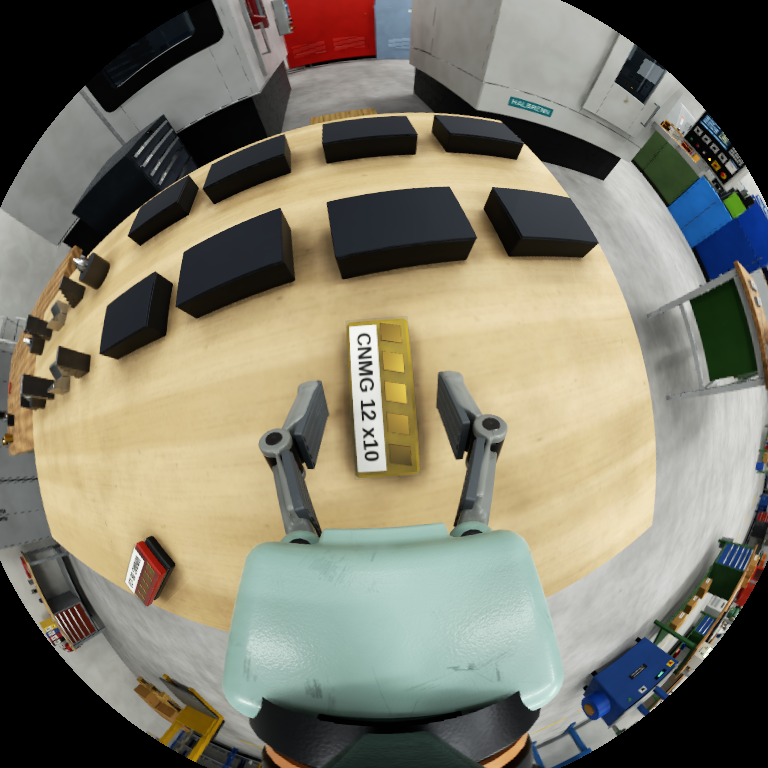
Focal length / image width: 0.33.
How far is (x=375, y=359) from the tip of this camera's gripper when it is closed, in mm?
32

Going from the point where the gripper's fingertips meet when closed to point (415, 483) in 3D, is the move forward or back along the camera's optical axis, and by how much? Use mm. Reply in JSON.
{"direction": "forward", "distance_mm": 23}

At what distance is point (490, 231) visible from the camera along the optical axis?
185mm

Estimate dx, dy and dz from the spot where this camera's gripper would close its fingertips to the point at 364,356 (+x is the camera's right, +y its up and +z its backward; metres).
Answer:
(-0.011, 0.028, -0.019)

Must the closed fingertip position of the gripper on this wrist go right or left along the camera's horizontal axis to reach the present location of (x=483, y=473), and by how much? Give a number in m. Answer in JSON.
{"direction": "right", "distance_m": 0.035}

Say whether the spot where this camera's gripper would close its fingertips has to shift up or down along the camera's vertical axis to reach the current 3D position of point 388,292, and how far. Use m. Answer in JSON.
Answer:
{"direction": "up", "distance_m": 0.077}

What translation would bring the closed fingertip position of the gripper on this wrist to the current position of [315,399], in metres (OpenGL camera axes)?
(-0.033, 0.003, 0.010)

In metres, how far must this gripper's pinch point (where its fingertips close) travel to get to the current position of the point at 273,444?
0.061

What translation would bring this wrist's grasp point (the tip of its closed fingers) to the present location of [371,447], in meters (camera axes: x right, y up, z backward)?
(-0.006, -0.027, -0.012)

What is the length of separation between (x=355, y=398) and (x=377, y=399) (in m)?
0.013

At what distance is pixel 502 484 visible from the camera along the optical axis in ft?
0.515

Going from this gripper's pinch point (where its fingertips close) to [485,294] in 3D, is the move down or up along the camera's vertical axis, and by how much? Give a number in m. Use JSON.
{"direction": "up", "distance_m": 0.079}

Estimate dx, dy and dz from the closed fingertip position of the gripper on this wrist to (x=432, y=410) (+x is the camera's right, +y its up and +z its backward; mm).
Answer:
(33, -6, -29)

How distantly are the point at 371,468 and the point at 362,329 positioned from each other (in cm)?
8.6

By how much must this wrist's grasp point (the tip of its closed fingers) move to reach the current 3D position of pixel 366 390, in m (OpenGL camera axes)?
(-0.009, 0.007, -0.016)

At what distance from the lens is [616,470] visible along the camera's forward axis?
154mm

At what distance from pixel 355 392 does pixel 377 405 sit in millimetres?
15

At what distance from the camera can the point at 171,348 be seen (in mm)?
176

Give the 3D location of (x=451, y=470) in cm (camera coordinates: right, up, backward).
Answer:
(4.5, -5.8, -15.9)

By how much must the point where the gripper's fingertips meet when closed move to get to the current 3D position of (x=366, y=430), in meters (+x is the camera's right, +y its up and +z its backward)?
(-0.009, -0.017, -0.013)
